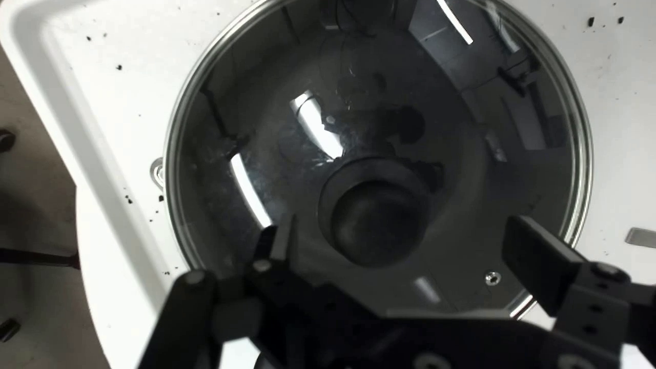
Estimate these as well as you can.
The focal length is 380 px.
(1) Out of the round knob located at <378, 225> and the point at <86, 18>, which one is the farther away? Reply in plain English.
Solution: The point at <86, 18> is more distant.
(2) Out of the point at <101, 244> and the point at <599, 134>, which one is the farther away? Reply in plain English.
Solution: The point at <101, 244> is more distant.
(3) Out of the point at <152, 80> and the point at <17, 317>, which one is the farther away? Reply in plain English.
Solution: The point at <17, 317> is more distant.
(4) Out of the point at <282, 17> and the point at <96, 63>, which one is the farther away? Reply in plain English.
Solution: The point at <96, 63> is more distant.
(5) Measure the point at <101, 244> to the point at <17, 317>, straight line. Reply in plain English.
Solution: Looks like 55.6 in.
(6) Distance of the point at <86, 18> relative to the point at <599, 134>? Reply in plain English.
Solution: ~17.3 in
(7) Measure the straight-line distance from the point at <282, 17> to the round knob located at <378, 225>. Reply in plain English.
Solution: roughly 6.1 in
